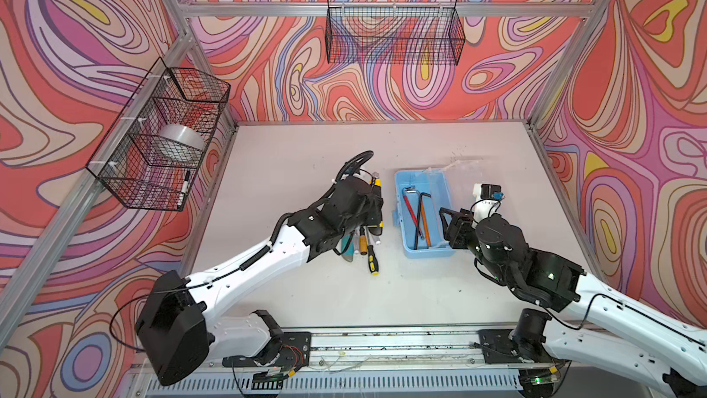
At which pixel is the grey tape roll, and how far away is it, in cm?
(181, 144), 70.9 cm
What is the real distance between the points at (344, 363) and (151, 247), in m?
0.57
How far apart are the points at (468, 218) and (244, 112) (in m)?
0.96
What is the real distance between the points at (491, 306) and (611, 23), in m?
0.84
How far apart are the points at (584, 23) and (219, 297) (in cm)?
115.1
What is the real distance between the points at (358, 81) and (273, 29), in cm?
33.3
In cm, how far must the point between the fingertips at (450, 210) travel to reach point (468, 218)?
9.2
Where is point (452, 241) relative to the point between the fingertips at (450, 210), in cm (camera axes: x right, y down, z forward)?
-2.1, 4.7, -9.6
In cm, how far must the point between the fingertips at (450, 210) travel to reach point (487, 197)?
13.3
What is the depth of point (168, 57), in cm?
87.4
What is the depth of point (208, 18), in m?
0.95
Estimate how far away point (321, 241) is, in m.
0.56
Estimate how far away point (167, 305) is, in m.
0.46
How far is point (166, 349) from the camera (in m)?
0.40
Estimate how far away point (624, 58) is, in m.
0.84
